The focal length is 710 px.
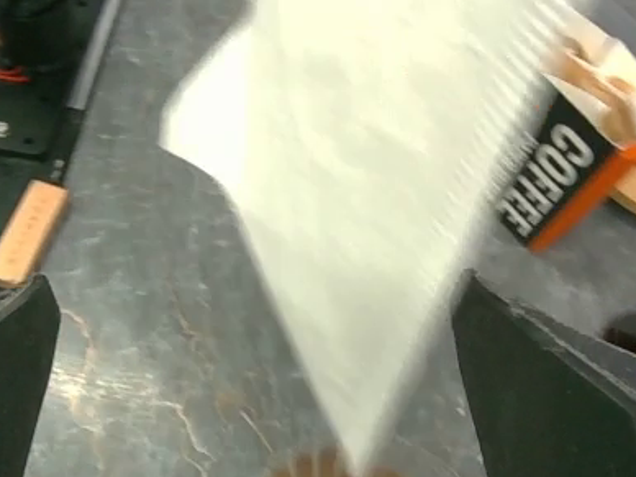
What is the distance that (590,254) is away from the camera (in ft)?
1.771

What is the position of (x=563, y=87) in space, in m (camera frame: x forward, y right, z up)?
(0.435, 0.146, 0.091)

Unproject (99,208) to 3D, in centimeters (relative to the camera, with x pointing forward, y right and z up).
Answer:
(48.4, -15.4, 2.1)

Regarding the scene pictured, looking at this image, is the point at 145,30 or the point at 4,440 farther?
the point at 145,30

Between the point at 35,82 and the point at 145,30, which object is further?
the point at 145,30

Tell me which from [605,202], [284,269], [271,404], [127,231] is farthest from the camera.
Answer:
[605,202]

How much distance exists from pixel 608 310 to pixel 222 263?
27.5cm

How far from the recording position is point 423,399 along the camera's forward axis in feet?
1.523

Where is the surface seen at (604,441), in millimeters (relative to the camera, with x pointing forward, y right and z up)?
(88, 34, -24)

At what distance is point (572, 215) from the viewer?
489mm

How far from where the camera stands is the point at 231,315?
0.465m

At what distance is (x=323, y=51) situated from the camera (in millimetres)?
127

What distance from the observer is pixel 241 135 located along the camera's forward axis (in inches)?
6.02

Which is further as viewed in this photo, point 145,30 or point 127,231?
point 145,30

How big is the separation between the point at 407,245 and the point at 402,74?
27mm

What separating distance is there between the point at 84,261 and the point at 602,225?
0.382 m

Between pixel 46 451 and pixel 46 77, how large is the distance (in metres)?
0.272

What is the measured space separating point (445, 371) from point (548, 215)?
5.04 inches

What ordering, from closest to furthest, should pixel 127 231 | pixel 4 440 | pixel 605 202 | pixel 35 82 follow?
1. pixel 4 440
2. pixel 127 231
3. pixel 35 82
4. pixel 605 202

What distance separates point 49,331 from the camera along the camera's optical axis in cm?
14.2

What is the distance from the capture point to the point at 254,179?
149mm

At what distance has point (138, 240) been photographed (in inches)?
18.82

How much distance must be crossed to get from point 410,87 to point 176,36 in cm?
49.7
